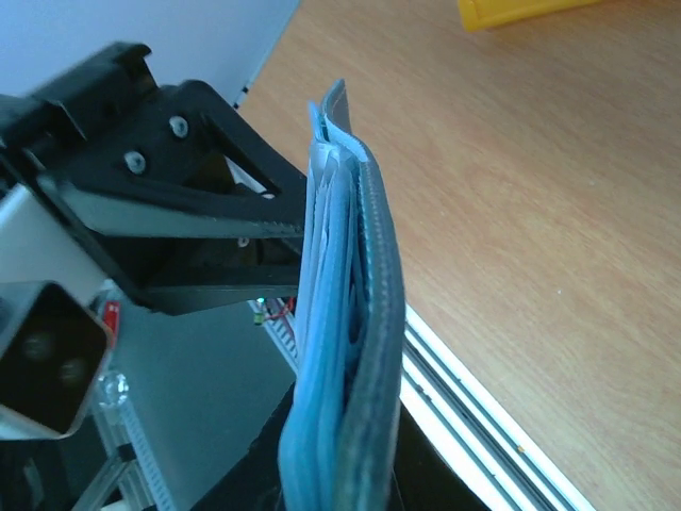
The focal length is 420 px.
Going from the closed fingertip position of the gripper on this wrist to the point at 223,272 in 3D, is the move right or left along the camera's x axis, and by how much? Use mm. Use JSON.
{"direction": "left", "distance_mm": 44}

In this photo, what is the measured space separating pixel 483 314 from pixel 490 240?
7.2 centimetres

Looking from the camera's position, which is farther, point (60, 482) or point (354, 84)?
point (60, 482)

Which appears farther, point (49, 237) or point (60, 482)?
point (60, 482)

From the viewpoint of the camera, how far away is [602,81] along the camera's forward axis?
360 millimetres

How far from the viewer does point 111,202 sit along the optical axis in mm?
130

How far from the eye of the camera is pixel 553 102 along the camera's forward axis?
382 millimetres

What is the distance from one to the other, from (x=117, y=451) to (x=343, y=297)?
2.670 feet

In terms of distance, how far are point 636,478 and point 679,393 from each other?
7.6 cm

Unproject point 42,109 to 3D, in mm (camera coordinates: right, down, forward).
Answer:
(-95, -46, 133)

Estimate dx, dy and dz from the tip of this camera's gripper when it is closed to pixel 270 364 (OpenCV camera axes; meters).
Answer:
(-0.089, 0.114, 0.457)

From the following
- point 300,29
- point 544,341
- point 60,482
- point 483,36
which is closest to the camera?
point 544,341

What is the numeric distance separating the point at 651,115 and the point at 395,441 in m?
0.40

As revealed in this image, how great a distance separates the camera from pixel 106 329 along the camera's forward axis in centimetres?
16.3

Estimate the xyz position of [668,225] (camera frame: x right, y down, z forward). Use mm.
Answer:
(261, -22, 326)

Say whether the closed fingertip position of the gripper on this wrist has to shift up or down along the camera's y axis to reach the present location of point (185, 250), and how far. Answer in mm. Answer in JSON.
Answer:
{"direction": "up", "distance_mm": 35}

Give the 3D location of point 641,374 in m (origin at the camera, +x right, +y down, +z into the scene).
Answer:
(0.241, 0.097, 0.329)

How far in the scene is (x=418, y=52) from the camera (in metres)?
0.47

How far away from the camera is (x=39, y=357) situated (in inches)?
5.31

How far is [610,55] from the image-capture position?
0.36 m

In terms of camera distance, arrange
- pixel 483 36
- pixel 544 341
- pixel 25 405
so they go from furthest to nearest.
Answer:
1. pixel 483 36
2. pixel 544 341
3. pixel 25 405

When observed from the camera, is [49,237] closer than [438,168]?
Yes

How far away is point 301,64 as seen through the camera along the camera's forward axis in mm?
570

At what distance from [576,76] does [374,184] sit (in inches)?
14.77

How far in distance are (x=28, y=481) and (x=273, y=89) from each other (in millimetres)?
3428

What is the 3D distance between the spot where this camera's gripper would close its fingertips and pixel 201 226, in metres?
0.07

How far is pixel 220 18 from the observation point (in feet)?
1.98
